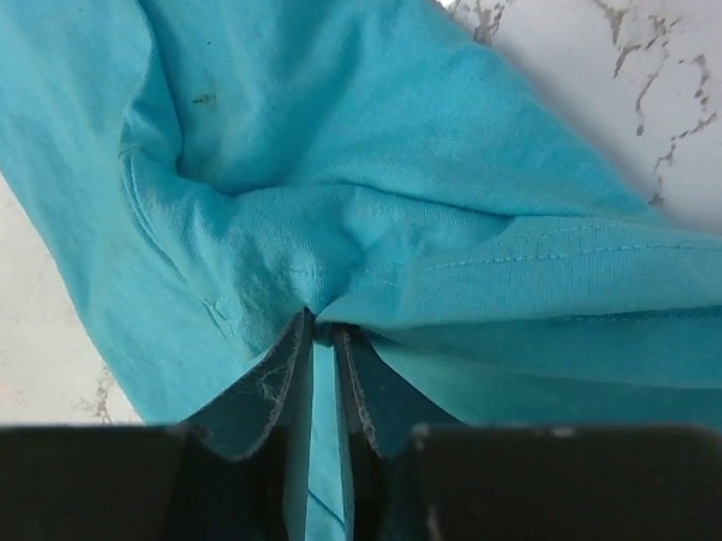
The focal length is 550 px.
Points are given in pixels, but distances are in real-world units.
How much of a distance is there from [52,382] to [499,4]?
27.7 centimetres

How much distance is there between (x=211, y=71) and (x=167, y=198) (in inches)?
1.61

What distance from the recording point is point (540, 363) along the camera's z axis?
5.13 inches

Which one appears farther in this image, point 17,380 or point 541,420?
point 17,380

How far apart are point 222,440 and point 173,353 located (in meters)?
0.142

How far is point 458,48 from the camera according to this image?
12.6 centimetres

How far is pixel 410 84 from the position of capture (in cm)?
13.4

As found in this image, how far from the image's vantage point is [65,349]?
0.870 ft

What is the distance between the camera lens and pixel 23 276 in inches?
10.40

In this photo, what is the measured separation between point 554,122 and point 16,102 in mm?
206

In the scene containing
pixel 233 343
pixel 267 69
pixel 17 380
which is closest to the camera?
pixel 267 69

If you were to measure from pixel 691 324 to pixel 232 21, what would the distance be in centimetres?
12.9

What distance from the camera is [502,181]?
0.417ft

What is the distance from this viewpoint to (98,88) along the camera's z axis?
18.1cm

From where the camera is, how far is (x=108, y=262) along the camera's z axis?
205mm

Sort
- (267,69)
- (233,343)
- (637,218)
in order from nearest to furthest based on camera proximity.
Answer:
(637,218) → (267,69) → (233,343)

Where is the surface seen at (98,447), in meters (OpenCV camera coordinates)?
(-0.017, 0.012, 0.036)

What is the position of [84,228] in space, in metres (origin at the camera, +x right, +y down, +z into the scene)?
(-0.109, -0.017, 0.210)

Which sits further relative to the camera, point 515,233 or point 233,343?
point 233,343

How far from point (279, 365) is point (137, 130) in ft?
0.335

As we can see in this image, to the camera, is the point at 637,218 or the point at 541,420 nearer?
the point at 637,218

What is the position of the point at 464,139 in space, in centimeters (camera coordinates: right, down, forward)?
(2.4, -3.1, 13.0)

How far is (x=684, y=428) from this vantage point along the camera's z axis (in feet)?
0.117
